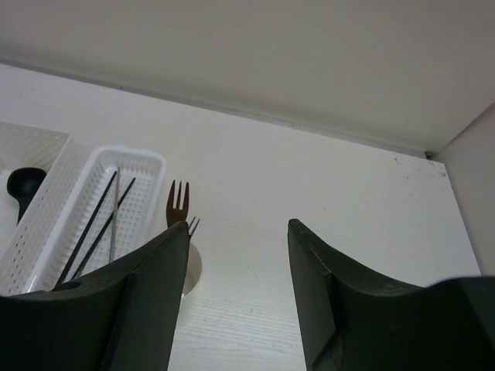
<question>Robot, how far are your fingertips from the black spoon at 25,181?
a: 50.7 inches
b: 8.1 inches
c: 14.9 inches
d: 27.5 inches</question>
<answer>c: 14.9 inches</answer>
